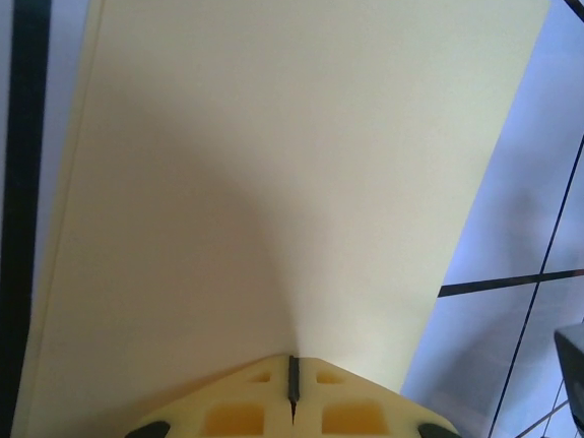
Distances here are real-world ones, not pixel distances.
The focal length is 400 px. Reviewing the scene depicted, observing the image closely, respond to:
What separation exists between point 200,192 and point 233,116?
14 millimetres

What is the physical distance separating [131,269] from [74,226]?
0.01m

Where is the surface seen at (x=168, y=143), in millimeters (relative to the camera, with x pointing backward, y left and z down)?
(-64, 20, -12)

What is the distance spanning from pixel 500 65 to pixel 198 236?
101 millimetres

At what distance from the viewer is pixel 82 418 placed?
6.6 centimetres

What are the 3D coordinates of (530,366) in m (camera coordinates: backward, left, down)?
(-0.209, -0.126, 0.078)

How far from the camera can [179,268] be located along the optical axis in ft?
0.23

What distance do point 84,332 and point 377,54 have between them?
7.7 centimetres

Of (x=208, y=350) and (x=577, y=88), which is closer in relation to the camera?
(x=208, y=350)

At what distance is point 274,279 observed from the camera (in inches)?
3.34

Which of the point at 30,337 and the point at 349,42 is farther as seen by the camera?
the point at 349,42

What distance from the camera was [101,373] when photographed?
0.216 ft

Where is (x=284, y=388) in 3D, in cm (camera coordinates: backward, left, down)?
(-7.4, 0.1, 3.2)

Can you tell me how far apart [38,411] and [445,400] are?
14.1 centimetres

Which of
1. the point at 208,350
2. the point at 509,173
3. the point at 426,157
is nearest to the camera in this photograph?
the point at 208,350

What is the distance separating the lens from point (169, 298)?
0.07m

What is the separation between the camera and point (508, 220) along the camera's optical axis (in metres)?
0.15

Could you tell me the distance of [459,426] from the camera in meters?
0.17

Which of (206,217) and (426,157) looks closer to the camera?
(206,217)

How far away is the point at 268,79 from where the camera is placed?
0.236 feet

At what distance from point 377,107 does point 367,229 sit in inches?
1.13

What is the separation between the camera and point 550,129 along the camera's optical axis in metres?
0.15

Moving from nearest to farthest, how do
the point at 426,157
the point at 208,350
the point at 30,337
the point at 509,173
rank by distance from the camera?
the point at 30,337 < the point at 208,350 < the point at 426,157 < the point at 509,173
